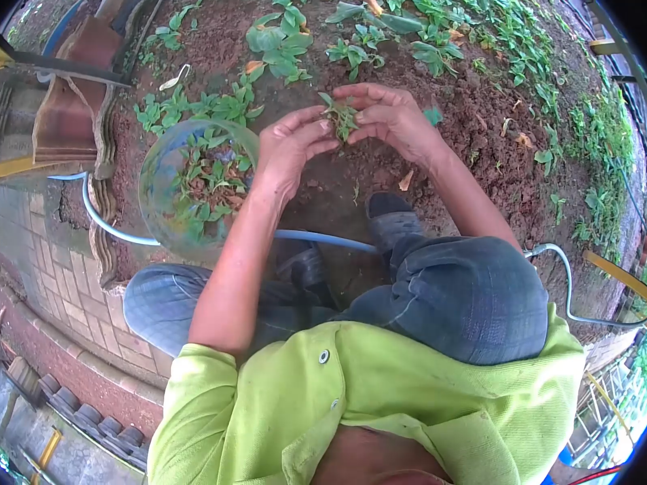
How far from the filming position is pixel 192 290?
0.935 feet

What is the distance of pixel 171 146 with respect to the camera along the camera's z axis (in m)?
0.38

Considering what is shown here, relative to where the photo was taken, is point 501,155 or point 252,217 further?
point 501,155

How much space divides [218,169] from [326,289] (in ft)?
1.11

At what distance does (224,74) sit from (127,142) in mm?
283

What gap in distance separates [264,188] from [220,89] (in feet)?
1.08

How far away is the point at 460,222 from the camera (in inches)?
11.63

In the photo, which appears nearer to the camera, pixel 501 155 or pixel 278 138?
pixel 278 138

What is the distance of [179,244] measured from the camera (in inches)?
15.66

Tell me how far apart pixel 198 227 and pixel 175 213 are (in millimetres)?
62

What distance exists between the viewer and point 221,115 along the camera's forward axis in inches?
16.39

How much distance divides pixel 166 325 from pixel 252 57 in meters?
0.50

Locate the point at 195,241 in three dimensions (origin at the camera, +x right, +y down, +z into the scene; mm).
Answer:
(-251, -3, 443)

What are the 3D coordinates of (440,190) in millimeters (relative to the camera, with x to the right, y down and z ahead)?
(153, -68, 293)

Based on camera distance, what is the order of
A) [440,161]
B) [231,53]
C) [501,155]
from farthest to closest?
[501,155] > [231,53] > [440,161]

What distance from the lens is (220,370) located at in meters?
0.21

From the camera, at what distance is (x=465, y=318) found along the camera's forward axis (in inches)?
4.89

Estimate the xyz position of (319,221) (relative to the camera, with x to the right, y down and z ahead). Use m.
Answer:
(-0.008, -0.044, 0.510)

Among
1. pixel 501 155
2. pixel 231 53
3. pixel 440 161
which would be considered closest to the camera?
pixel 440 161

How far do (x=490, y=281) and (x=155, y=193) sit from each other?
0.51 m

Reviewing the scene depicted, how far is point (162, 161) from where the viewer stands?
1.265 ft

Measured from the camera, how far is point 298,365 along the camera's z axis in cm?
21.1
